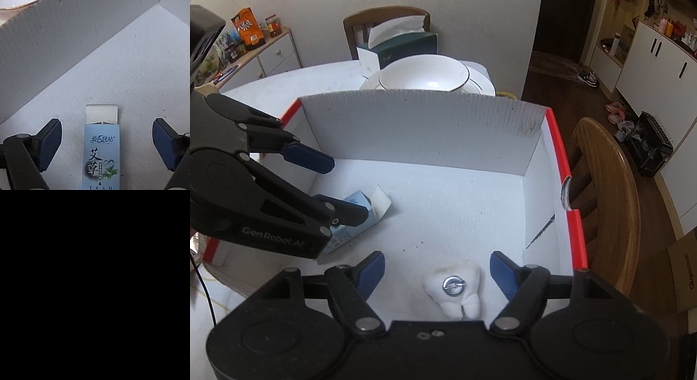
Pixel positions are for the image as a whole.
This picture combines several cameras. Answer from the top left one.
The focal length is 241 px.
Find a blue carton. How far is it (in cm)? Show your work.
Location: (102, 157)
Edges: (83, 147), (120, 148)
Apparent size = sqrt((120 - 83)**2 + (148 - 147)**2) = 37 px
Physical size ~ 3.0 cm
Distance = focal length * physical size / apparent size = 241 * 3.0 / 37 = 19.5 cm
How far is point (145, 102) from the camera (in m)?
0.244
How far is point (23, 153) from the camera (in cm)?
8.5
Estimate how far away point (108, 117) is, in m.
0.212
